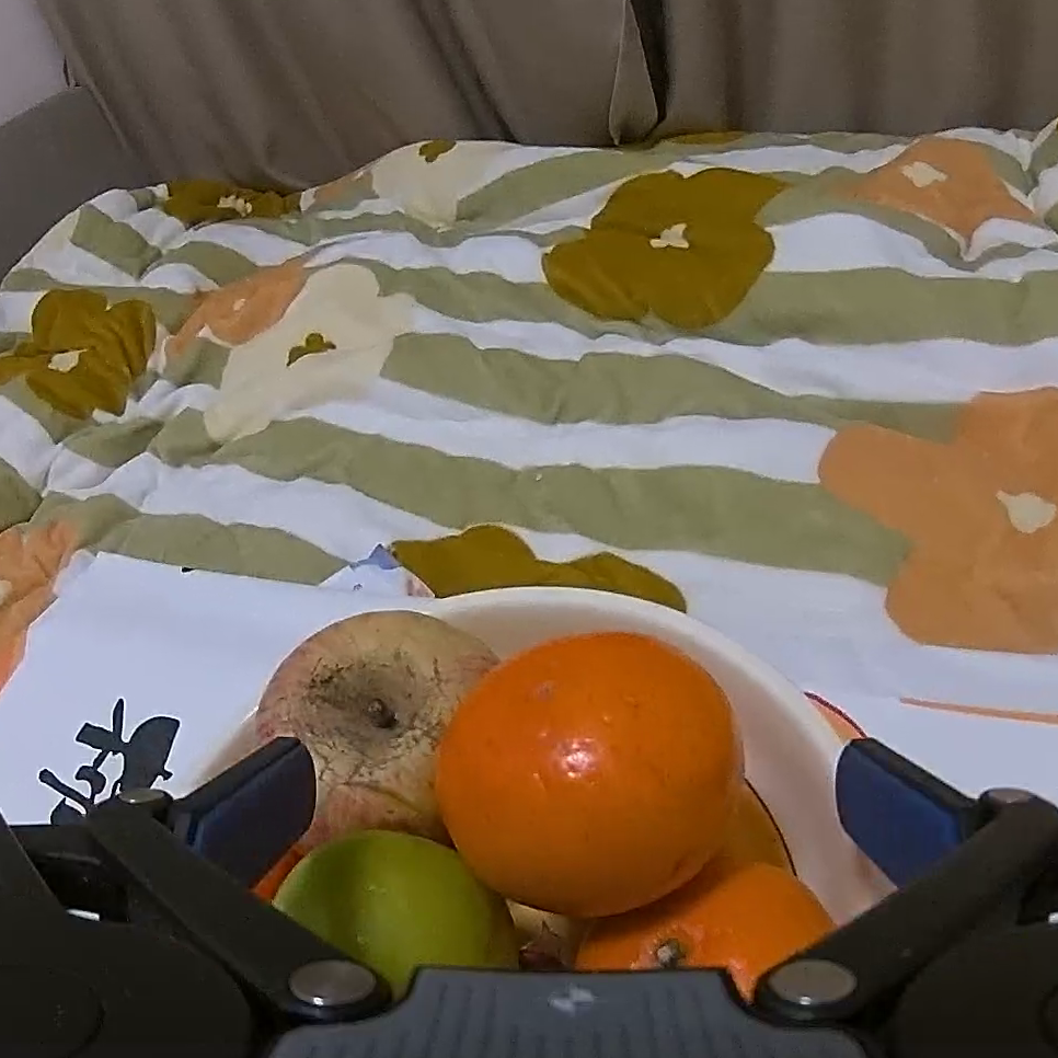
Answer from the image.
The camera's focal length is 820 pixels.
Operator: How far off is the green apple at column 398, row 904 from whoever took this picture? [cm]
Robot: 13.2 cm
